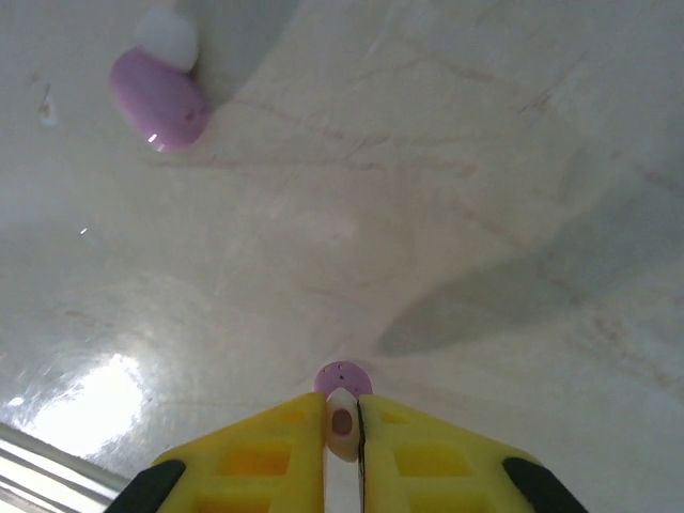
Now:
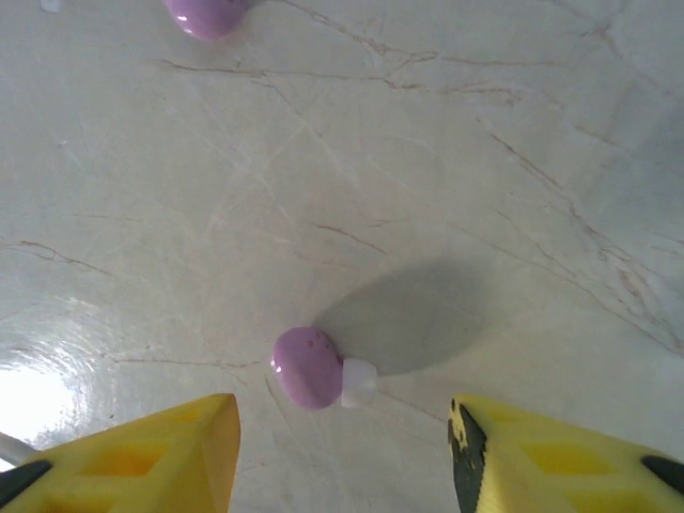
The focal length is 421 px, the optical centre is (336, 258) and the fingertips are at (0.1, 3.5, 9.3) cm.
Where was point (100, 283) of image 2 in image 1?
[136, 342]
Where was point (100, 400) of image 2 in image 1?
[155, 433]
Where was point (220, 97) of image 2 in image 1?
[204, 187]
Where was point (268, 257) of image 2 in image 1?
[271, 317]
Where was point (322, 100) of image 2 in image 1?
[292, 183]
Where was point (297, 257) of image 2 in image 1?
[295, 316]
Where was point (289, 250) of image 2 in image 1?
[287, 311]
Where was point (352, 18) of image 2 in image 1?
[304, 112]
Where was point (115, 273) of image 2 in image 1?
[146, 334]
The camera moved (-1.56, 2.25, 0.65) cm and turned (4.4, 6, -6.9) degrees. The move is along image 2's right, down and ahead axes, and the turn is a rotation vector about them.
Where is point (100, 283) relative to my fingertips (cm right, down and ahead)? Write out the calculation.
Match in image 1: (136, 342)
Lens distortion: small
Without the rotation = (136, 342) rotated by (-4.4, -6, 6.9) degrees = (63, 353)
Shift in y = 353 - 283 = 70 px
Pixels from centre = 353 - 258 = 95 px
Depth = (focal length * move down - pixels from centre * move ahead) / shift = (421 * 2.25 - 95 * 0.65) / 70 = (947.25 - 61.75) / 70 = 885.5 / 70 = 12.7 cm
Right of the camera = (x - centre x) * depth / focal length = (100 - 336) * 12.7 / 421 = -7.1 cm
Down from the camera = (y - centre y) * depth / focal length = (283 - 258) * 12.7 / 421 = 0.8 cm
From the fingertips = (right, down, depth) - fingertips = (-7.1, 0.8, 12.7) - (0.1, 3.5, 9.3) = (-7.2, -2.7, 3.4) cm
Between the fingers? no
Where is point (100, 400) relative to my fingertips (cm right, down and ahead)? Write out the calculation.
Match in image 1: (155, 433)
Lens distortion: small
Without the rotation = (155, 433) rotated by (-4.4, -6, 6.9) degrees = (68, 455)
Shift in y = 455 - 400 = 55 px
Pixels from centre = 455 - 258 = 197 px
Depth = (focal length * move down - pixels from centre * move ahead) / shift = (421 * 2.25 - 197 * 0.65) / 55 = (947.25 - 128.05) / 55 = 819.2 / 55 = 14.9 cm
Right of the camera = (x - centre x) * depth / focal length = (100 - 336) * 14.9 / 421 = -8.4 cm
Down from the camera = (y - centre y) * depth / focal length = (400 - 258) * 14.9 / 421 = 5.0 cm
From the fingertips = (right, down, depth) - fingertips = (-8.4, 5.0, 14.9) - (0.1, 3.5, 9.3) = (-8.5, 1.5, 5.6) cm
Between the fingers? no
